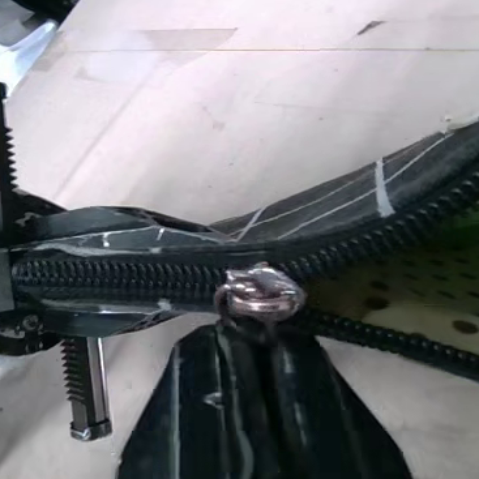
The distance between the camera and the silver slider at x=259, y=291 comes out to 8 centimeters.
